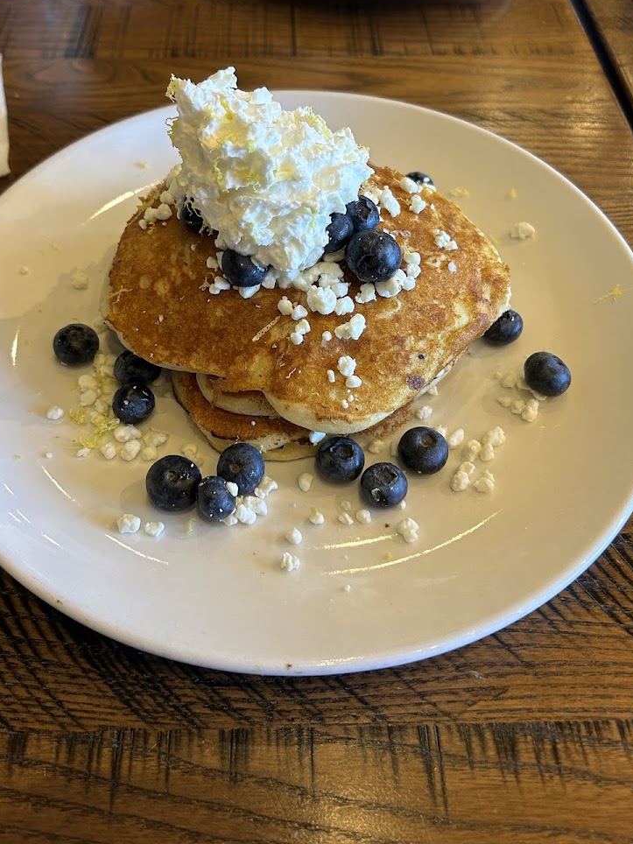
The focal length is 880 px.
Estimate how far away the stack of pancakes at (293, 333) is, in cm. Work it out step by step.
Opposite edges: (106, 305), (509, 305)
True span ≈ 13.7 cm
Apparent span = 509 - 106 = 403 px
Depth = focal length × true span / apparent span = 880 × 13.7 / 403 = 29.9 cm
